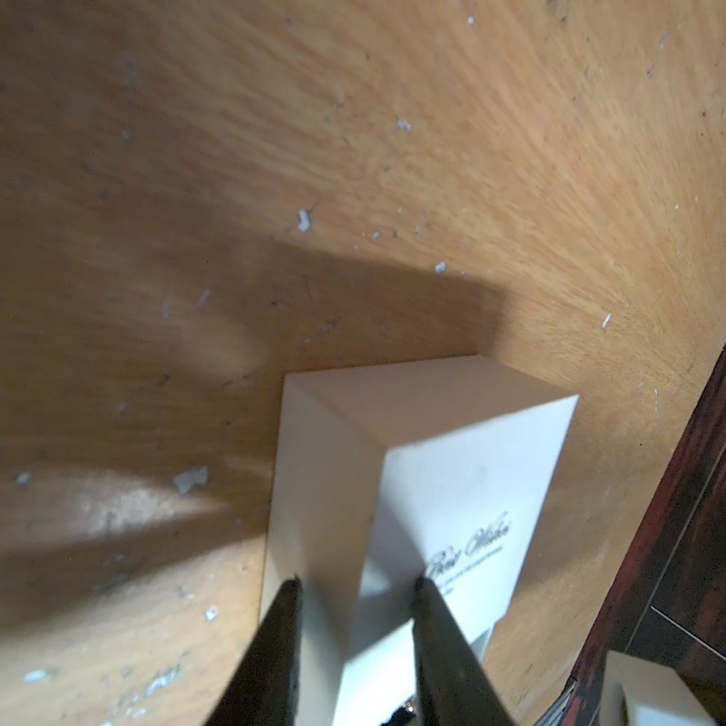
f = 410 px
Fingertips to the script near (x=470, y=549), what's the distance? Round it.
0.03 meters

